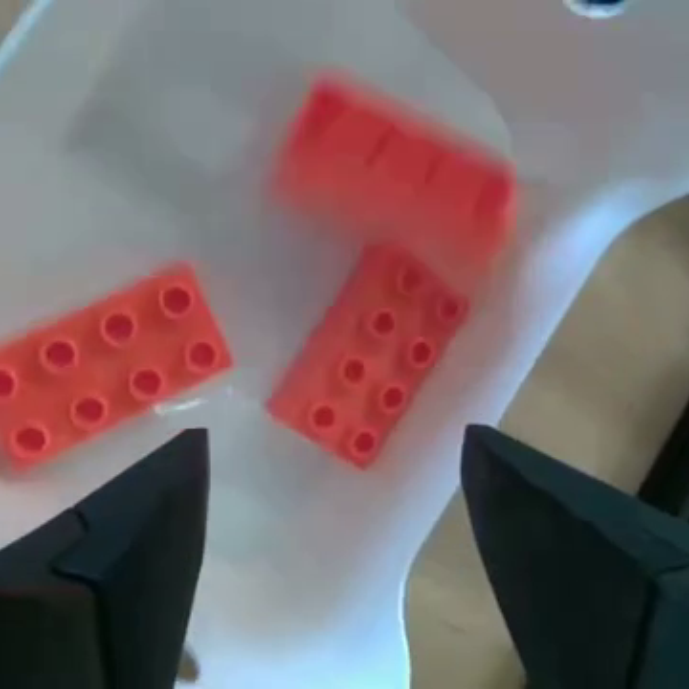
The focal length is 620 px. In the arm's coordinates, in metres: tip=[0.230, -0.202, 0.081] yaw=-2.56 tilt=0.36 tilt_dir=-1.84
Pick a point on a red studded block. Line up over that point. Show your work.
Red studded block: at (400, 182)
Spot straight below the gripper: (232, 368)
Offset right in the image ≈ 0.054 m
Offset up in the image ≈ 0.060 m
Image right, in the arm's axes = (cos(yaw), sin(yaw)) = (cos(-2.56), sin(-2.56)) = (-0.836, -0.549)
Image up, in the arm's axes = (-sin(yaw), cos(yaw)) = (0.549, -0.836)
Move = offset right * image right + offset up * image up = 0.054 * (-0.836, -0.549) + 0.060 * (0.549, -0.836) = (-0.012, -0.080) m
New position = tip + move = (0.230, -0.202) + (-0.012, -0.080) = (0.218, -0.282) m
Length of the move = sqrt((-0.012)^2 + (-0.080)^2) = 0.081 m
Lined up to begin with (within 0.02 m)? 0.081 >= 0.02, so no
